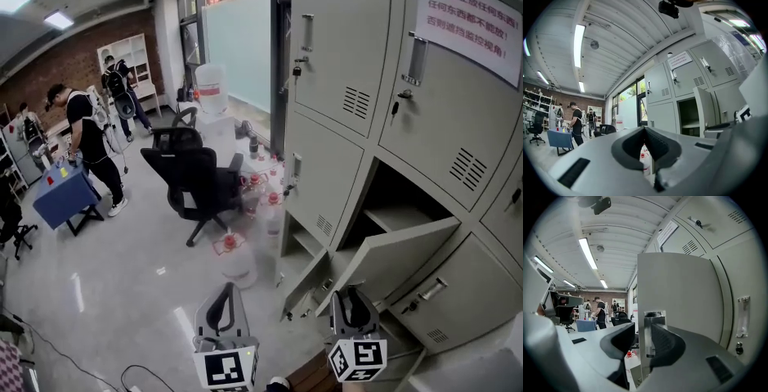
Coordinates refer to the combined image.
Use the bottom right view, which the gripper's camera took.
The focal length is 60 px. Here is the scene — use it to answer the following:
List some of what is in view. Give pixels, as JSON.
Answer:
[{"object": "door", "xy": [676, 291]}, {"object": "metal handle", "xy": [648, 339]}]

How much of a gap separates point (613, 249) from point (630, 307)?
11.474 ft

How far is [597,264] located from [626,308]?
3637mm

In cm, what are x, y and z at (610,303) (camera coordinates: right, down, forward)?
(-269.0, 58.3, 415.5)

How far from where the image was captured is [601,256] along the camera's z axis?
1.491m

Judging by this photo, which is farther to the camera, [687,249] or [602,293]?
[602,293]

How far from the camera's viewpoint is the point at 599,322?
5.379 feet

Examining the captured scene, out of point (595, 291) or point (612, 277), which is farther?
point (595, 291)

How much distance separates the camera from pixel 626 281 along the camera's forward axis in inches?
143.97

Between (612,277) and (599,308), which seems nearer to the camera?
(599,308)

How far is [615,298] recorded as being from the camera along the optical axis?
14.345 feet

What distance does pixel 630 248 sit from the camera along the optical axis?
144.4 cm

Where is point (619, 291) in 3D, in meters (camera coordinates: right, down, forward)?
(-2.059, -0.372, 4.543)

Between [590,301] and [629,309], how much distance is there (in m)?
3.211

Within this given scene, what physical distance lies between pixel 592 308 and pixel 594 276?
262.0cm

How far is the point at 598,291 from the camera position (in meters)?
3.924

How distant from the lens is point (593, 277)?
2542 mm

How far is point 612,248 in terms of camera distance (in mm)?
1296
